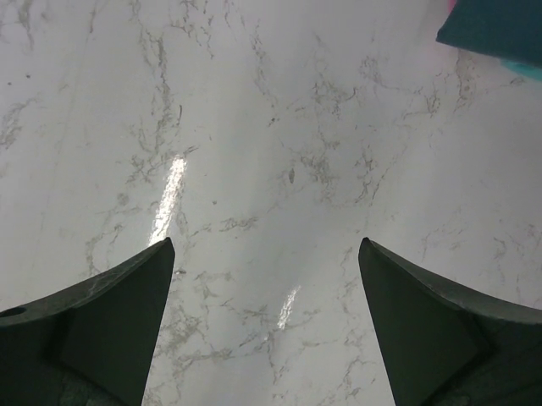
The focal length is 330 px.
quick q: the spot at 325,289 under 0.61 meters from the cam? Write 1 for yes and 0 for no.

1

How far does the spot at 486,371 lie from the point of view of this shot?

Around 0.064 meters

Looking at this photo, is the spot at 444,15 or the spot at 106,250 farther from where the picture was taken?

The spot at 106,250

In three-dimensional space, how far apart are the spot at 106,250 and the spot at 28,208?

Around 0.098 meters

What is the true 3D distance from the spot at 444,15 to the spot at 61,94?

Around 0.378 meters

